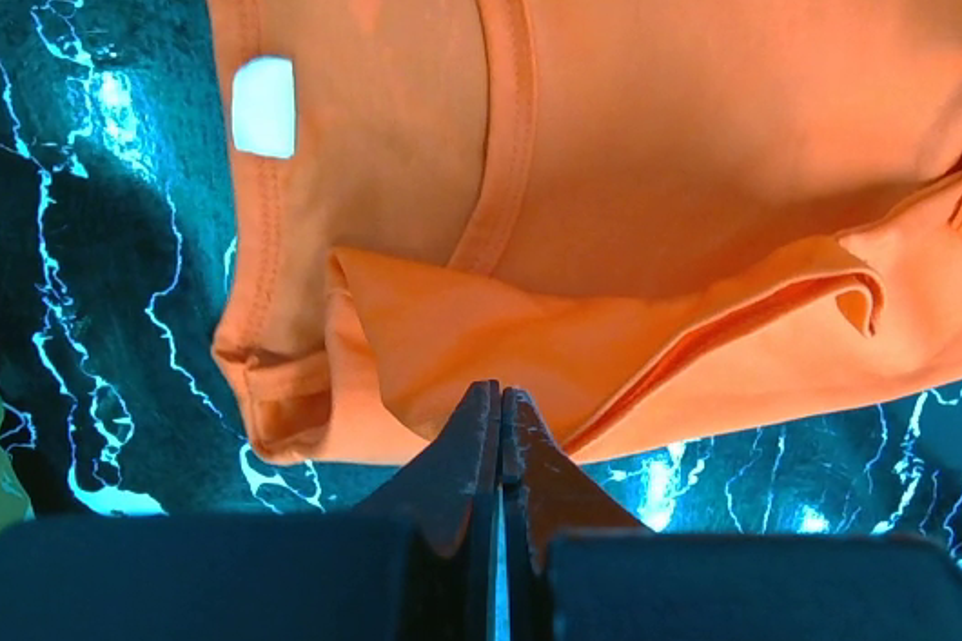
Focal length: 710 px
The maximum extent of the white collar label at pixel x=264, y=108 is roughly 0.03 m.
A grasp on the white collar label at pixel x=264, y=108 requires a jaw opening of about 0.02 m.
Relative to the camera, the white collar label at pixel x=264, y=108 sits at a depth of 0.20 m.
